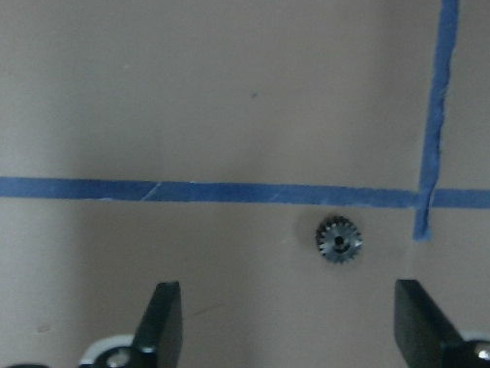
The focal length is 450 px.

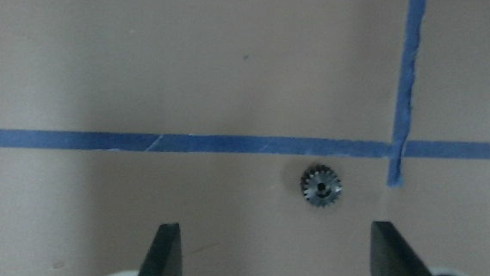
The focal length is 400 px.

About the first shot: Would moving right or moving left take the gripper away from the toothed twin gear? left
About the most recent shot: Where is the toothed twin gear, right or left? right
